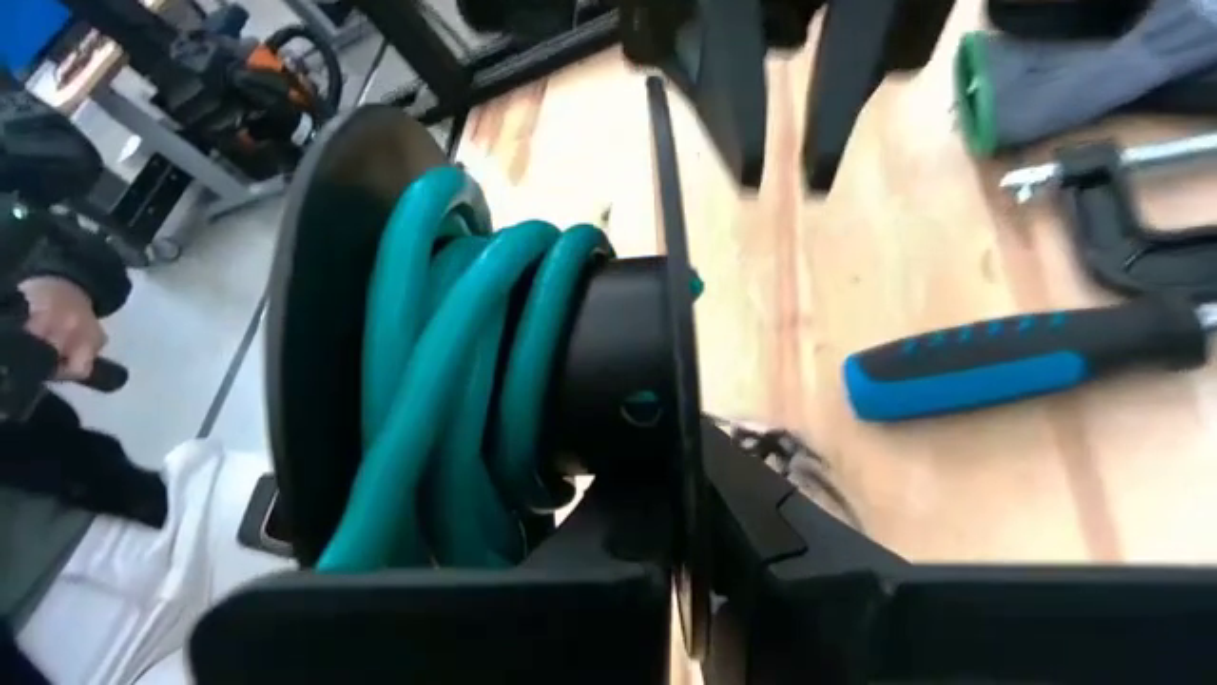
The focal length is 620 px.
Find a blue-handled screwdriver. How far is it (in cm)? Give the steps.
Position in the image: (1029, 362)
Endpoints: (1019, 315), (1036, 395)
Size in pixels = sqrt((1036 - 1019)**2 + (395 - 315)**2) = 82 px
Real size ~ 3.1 cm
Distance from the camera = focal length * real size / size in pixels = 620 * 3.1 / 82 = 23.4 cm
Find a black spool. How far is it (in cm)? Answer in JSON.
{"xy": [569, 362], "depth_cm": 9.1}
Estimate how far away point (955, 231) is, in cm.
30.2
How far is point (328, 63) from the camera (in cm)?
304.5
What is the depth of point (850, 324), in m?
0.304
